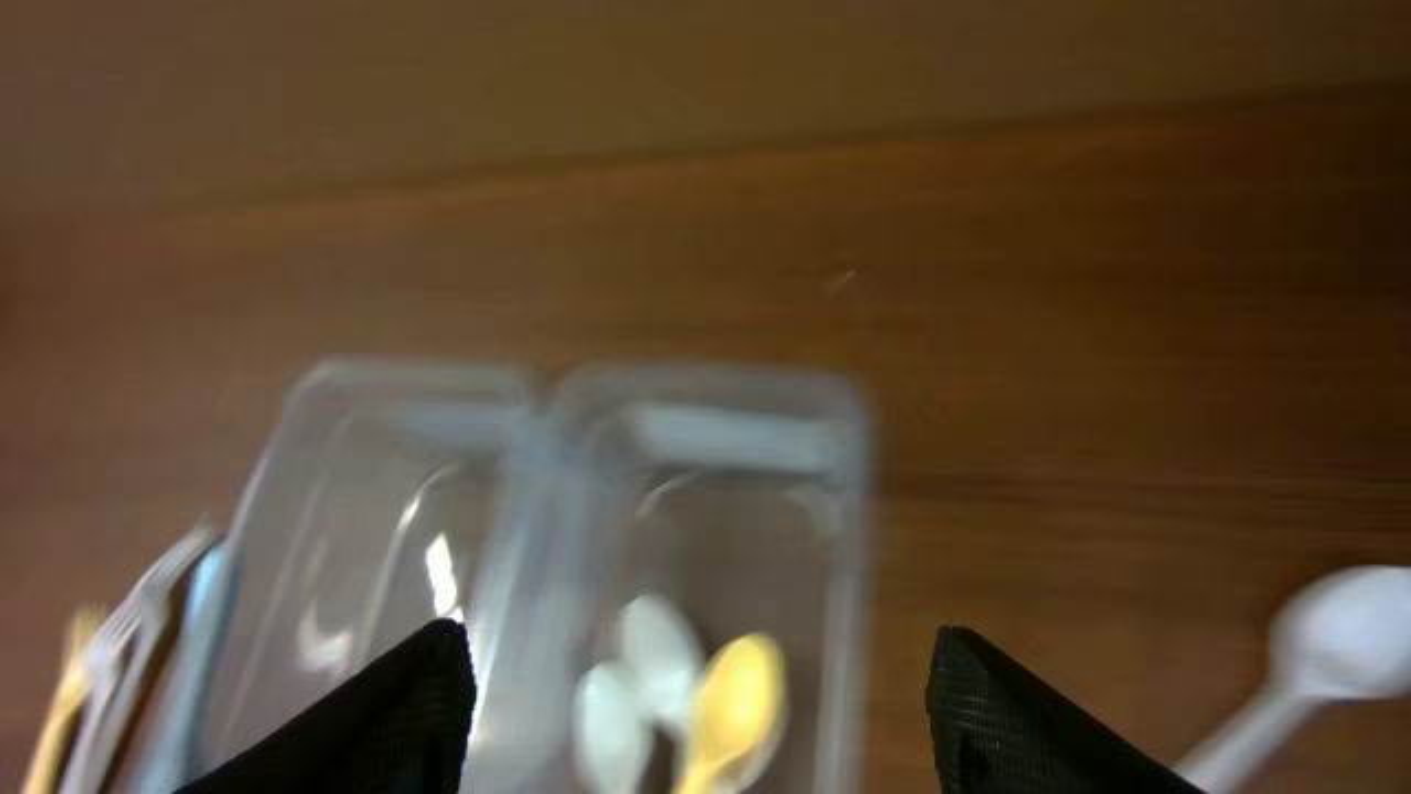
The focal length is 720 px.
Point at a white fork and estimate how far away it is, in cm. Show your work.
Location: (139, 618)
Opposite edges: (94, 642), (146, 665)
Apparent size = √((146 - 94)² + (665 - 642)²) = 57 px
Real size ≈ 3.3 cm
Depth = focal length · real size / apparent size = 720 · 3.3 / 57 = 41.7 cm
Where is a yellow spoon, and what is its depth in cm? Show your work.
Location: (737, 715)
Opposite edges: (695, 708), (775, 725)
Apparent size = √((775 - 695)² + (725 - 708)²) = 82 px
Real size ≈ 3.5 cm
Depth = focal length · real size / apparent size = 720 · 3.5 / 82 = 30.7 cm
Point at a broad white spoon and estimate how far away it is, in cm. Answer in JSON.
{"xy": [1339, 653], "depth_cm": 28.4}
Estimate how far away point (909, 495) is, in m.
0.350
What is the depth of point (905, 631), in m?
0.325
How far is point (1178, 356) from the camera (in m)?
0.351
